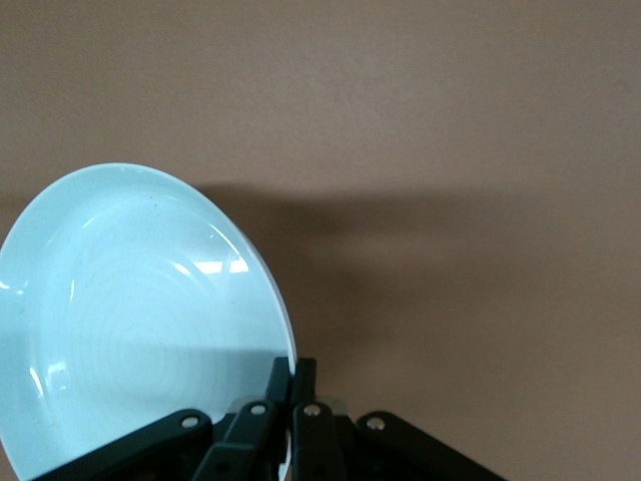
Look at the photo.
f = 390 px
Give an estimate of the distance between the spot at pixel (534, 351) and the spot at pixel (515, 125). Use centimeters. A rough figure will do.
17 cm
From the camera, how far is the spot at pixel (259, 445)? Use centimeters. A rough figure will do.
10 cm
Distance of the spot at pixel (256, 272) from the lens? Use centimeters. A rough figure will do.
17 cm
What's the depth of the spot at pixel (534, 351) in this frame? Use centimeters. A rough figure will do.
30 cm
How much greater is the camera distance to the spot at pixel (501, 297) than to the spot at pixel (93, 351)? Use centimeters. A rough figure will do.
9 cm
